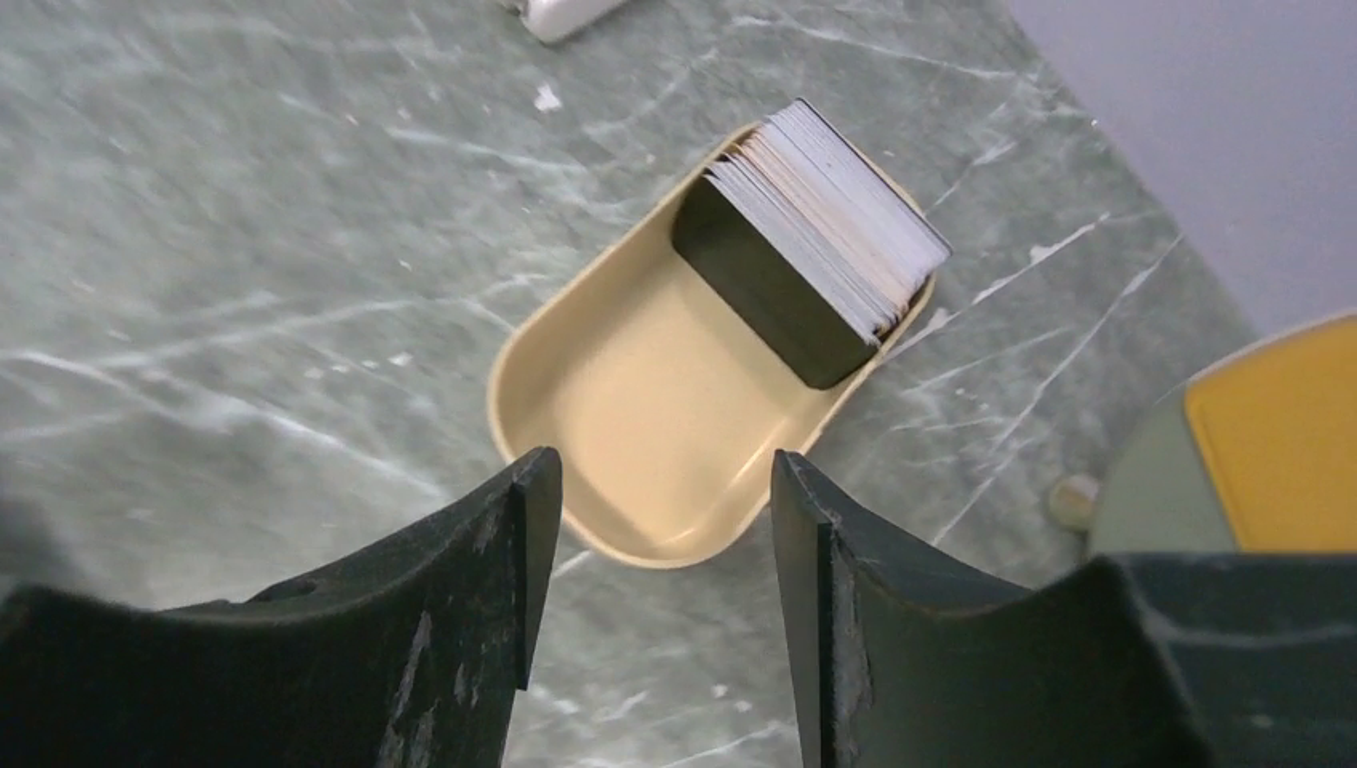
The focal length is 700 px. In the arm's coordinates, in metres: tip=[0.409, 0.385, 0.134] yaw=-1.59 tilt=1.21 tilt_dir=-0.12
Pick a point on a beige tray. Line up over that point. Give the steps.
Beige tray: at (637, 380)
Spot straight below the gripper: (601, 528)
Error right in the image: about 0.013 m
Error up in the image: about 0.060 m
Image right, in the arm's axes = (cos(yaw), sin(yaw)) = (cos(-1.59), sin(-1.59)) = (-0.019, -1.000)
Image up, in the arm's axes = (-sin(yaw), cos(yaw)) = (1.000, -0.019)
Move = error right * image right + error up * image up = 0.013 * (-0.019, -1.000) + 0.060 * (1.000, -0.019) = (0.060, -0.014) m
Target = tip + move = (0.409, 0.385) + (0.060, -0.014) = (0.469, 0.371) m
Distance to move = sqrt(0.060^2 + (-0.014)^2) = 0.062 m
Lined up before moving (within 0.02 m)? 0.062 >= 0.02, so no
